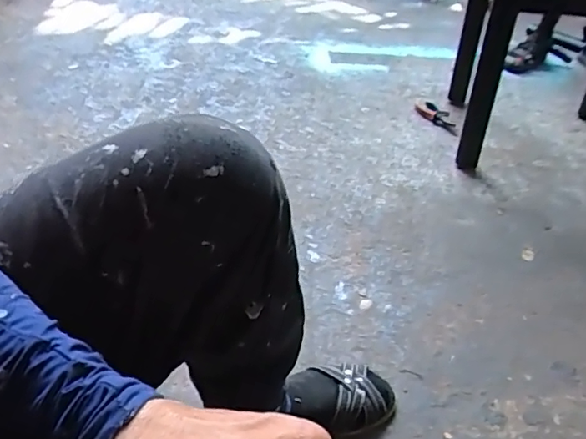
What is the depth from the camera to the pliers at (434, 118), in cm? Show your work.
Opposite edges: (415, 103), (456, 126)
True size across the view ≈ 12.9 cm
Apparent size = √((456 − 415)² + (126 − 103)²) = 47 px
Focal length ≈ 530 px
Distance = focal length × true size ÷ apparent size = 530 × 12.9 ÷ 47 = 145.5 cm
